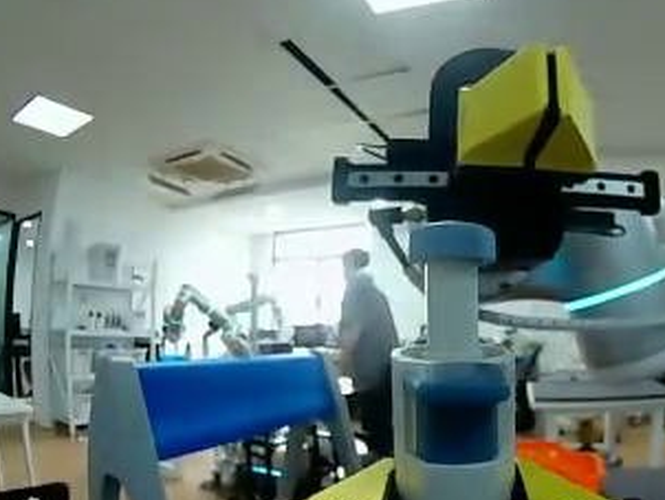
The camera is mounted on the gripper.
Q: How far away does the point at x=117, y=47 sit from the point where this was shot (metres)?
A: 2.49
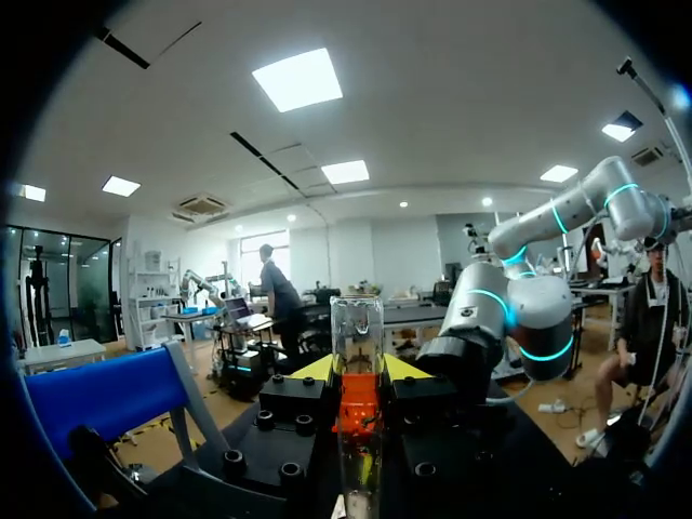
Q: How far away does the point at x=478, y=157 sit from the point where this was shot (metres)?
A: 2.63
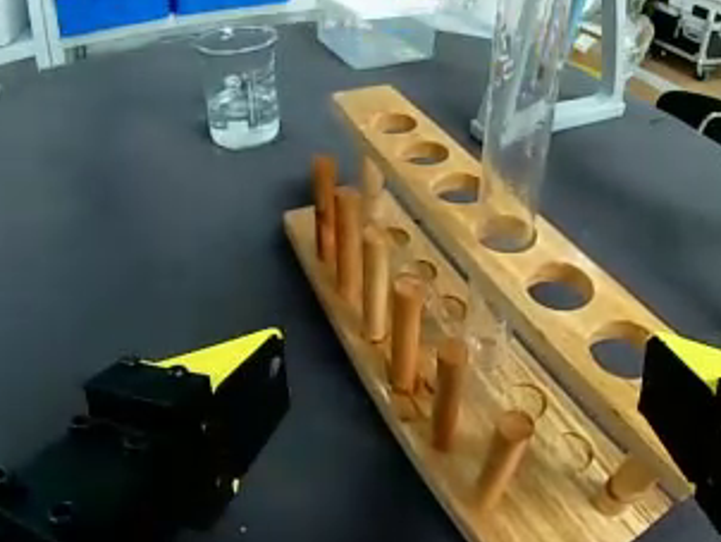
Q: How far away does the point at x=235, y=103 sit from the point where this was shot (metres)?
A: 0.35
